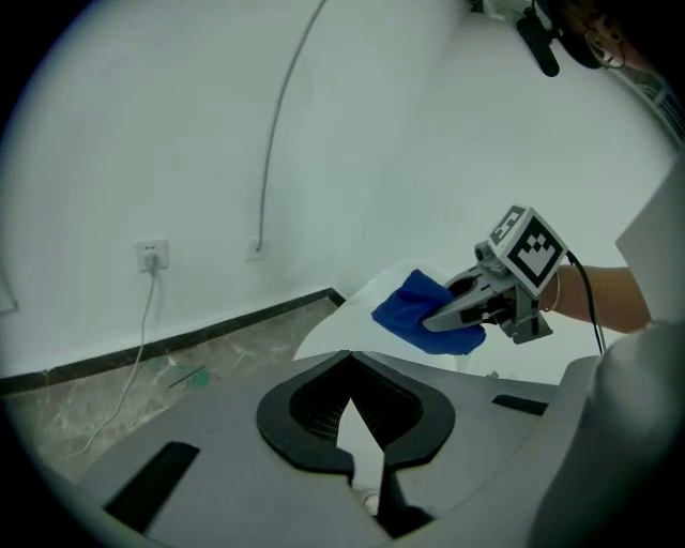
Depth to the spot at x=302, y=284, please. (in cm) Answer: 89.3 cm.
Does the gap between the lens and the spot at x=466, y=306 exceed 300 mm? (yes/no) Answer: No.
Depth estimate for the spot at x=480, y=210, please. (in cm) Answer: 59.6 cm.
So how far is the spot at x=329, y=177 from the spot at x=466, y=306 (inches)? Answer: 26.5 in.
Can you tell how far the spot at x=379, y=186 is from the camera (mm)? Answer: 855 mm.
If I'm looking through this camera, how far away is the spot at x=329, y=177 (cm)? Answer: 62.1 cm.
